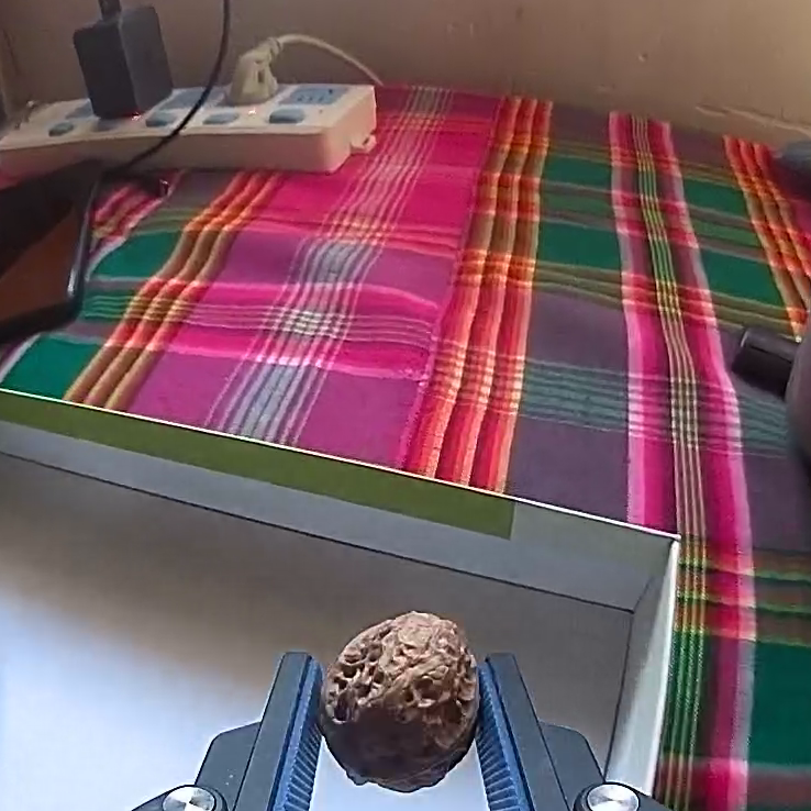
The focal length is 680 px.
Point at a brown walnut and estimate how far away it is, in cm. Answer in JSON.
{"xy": [402, 715], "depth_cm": 10.1}
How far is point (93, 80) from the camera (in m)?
0.32
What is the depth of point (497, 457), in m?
0.20
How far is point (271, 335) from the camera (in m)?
0.24
